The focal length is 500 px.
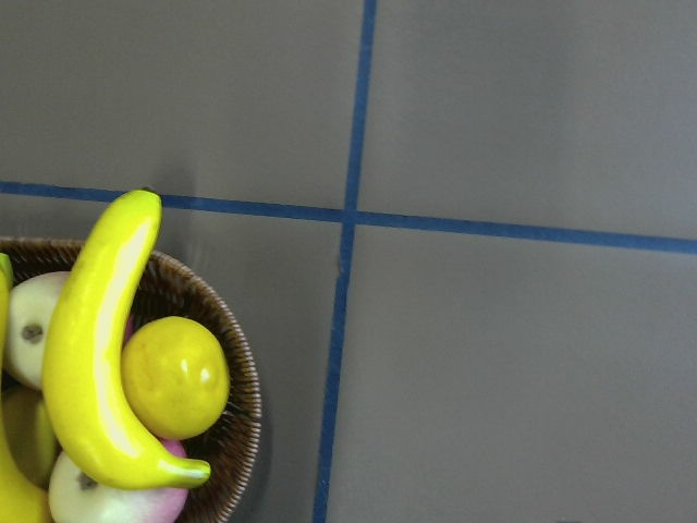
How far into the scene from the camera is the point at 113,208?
0.321 m

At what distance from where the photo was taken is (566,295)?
1.189ft

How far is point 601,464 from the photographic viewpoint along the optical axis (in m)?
0.353

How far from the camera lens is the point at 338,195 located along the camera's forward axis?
1.257ft

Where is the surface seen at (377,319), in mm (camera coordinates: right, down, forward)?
(20, 45, 375)

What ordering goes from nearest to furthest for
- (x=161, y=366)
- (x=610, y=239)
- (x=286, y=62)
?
1. (x=161, y=366)
2. (x=610, y=239)
3. (x=286, y=62)

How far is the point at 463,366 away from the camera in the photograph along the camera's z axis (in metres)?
0.367

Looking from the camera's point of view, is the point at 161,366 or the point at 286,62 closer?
the point at 161,366

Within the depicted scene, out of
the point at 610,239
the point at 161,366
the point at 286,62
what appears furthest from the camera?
the point at 286,62

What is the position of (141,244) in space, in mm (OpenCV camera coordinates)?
(-131, -10, 317)

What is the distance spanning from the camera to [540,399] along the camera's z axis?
0.360 metres

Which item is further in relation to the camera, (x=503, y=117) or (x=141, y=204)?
(x=503, y=117)

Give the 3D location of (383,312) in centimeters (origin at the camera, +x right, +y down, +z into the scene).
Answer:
(2.5, 3.9, 37.5)

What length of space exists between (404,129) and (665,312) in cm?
22.8

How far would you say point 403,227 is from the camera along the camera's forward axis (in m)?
0.378

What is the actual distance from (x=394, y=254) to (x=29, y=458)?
282mm

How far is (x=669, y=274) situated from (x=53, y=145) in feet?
1.577

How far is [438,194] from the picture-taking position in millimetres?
376

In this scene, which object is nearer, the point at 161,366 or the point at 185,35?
the point at 161,366

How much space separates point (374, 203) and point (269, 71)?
0.438 feet

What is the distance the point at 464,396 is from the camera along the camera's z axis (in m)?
0.365

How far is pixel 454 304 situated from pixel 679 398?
0.548 feet

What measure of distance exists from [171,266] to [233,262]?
53 millimetres
